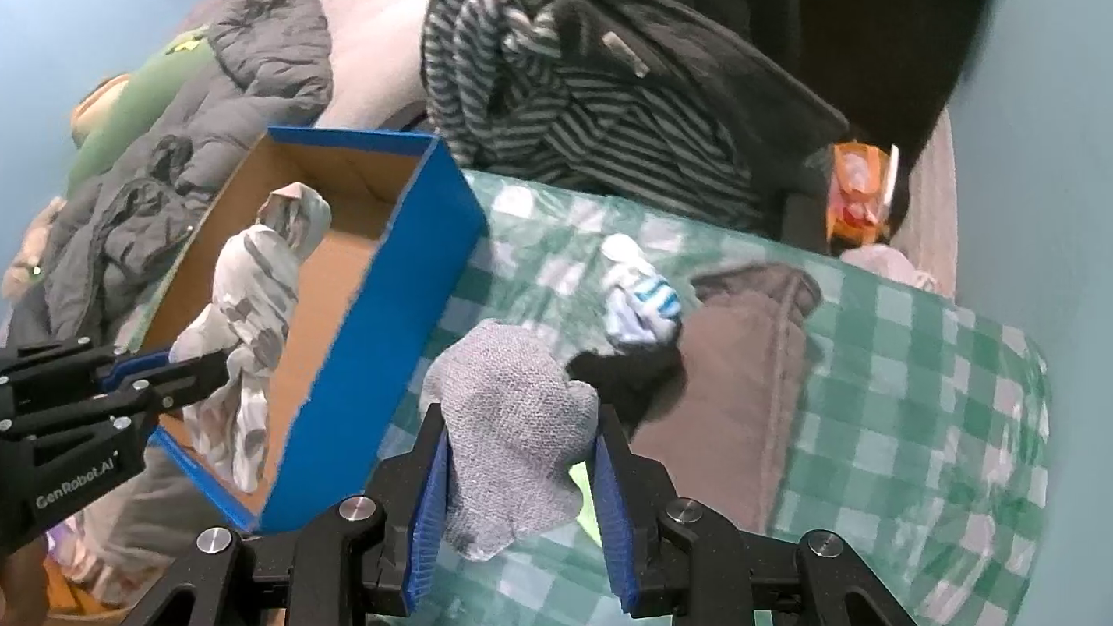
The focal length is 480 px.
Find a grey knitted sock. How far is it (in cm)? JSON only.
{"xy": [520, 422], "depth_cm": 11.7}
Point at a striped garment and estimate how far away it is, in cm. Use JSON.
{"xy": [510, 109], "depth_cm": 60.9}
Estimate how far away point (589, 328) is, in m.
0.361
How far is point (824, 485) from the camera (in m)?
0.266
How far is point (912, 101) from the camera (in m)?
0.707
